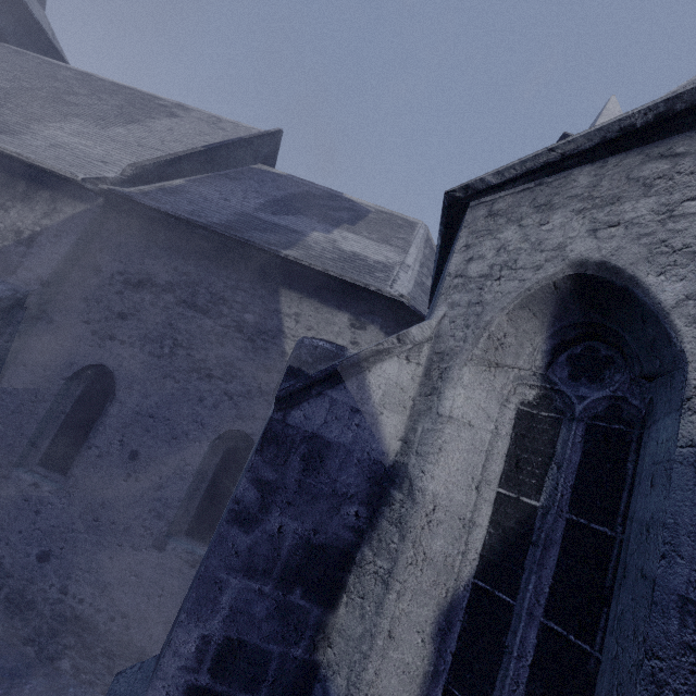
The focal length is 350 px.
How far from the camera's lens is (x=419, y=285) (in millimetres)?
7875

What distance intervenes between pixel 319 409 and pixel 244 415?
362 cm

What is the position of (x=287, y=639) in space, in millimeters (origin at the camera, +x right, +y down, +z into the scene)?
(-459, 2219, 2645)

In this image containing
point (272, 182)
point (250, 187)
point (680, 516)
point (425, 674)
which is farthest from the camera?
point (272, 182)

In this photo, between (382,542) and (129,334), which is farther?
(129,334)

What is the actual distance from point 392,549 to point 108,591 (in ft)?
17.8

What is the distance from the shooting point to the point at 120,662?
520cm

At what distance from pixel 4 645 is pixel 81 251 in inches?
257

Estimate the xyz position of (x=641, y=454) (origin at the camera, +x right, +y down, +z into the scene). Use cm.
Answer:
(181, 65, 214)

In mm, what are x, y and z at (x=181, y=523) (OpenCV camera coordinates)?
(-2811, 2957, 5859)

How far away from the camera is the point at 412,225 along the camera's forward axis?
418 inches

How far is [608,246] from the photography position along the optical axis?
95.8 inches

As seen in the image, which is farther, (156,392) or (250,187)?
(250,187)

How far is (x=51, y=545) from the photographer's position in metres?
5.59

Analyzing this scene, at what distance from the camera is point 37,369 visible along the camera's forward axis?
6.30m

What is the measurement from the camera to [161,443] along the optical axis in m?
5.98

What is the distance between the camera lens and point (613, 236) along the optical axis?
2438mm

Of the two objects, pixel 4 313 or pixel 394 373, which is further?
pixel 4 313

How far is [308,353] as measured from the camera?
3.14 meters

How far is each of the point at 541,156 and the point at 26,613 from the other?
9.11m

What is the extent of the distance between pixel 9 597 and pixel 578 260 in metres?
8.76

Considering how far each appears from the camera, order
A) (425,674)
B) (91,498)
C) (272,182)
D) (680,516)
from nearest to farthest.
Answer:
(680,516)
(425,674)
(91,498)
(272,182)

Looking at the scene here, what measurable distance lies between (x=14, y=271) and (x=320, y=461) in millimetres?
7250
